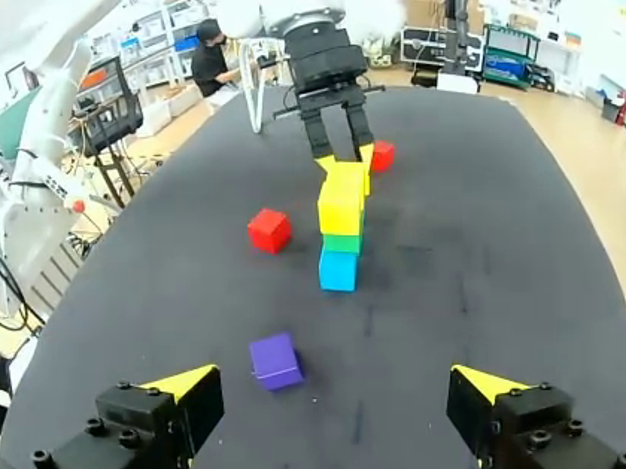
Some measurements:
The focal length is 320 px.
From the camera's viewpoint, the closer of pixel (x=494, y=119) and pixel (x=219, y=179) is pixel (x=219, y=179).
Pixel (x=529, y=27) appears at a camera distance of 106.7 inches.
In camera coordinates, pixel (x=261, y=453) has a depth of 7.2 inches.
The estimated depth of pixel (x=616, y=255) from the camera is 43.1 inches.
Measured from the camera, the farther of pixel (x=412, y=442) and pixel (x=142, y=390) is pixel (x=412, y=442).
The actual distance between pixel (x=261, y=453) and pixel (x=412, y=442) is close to 4.2 inches.
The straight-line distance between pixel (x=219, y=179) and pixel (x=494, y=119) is 20.4 inches.
